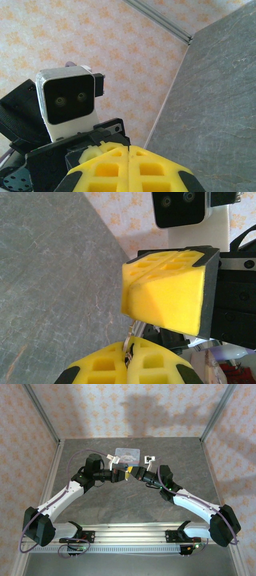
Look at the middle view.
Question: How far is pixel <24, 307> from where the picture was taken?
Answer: Around 30.0 centimetres

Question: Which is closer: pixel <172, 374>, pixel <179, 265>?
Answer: Pixel <172, 374>

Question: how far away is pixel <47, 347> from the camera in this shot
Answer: Around 30.2 centimetres

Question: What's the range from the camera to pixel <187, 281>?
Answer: Around 6.6 centimetres

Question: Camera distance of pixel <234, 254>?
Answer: Around 11.3 centimetres

